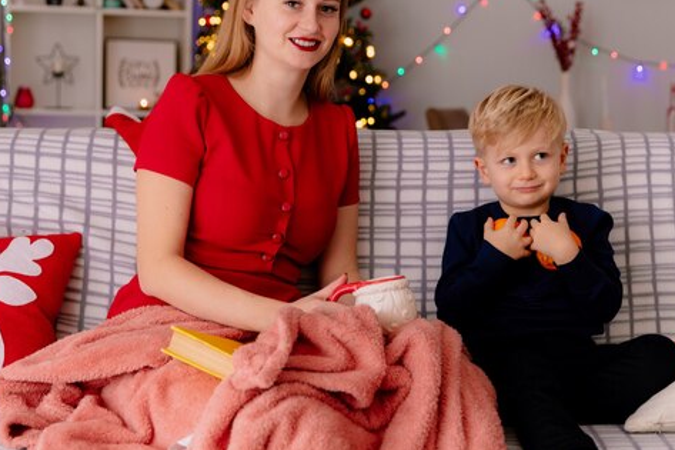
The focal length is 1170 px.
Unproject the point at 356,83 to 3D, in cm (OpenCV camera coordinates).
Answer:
(7, -55, 459)

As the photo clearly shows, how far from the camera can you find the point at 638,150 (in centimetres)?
233

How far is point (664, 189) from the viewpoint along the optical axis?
2298 mm

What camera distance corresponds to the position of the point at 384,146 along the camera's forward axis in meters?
2.30

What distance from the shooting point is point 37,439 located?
1.69 metres

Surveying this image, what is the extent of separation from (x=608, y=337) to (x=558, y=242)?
13.5 inches

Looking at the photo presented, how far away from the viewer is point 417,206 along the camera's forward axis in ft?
7.44

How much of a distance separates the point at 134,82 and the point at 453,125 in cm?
139

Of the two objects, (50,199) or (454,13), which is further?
(454,13)

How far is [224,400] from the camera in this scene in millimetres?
1537

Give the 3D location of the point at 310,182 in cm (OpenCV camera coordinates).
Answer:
(-5, -8, 208)

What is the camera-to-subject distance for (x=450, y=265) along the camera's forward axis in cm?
209

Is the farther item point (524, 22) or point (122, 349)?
point (524, 22)

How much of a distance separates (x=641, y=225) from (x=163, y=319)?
37.9 inches

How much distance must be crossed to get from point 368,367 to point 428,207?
2.19 feet

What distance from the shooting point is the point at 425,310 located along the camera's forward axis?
2.20 metres

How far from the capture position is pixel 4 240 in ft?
6.92

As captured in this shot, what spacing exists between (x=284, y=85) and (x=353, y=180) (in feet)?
0.77

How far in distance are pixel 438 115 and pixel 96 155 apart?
8.32 feet

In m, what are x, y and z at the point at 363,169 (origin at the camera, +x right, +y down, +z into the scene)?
(0.05, -0.11, 2.28)

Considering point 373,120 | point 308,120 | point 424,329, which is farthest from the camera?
point 373,120

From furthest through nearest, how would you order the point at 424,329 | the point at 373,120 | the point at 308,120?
the point at 373,120
the point at 308,120
the point at 424,329

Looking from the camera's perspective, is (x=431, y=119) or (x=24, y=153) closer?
(x=24, y=153)
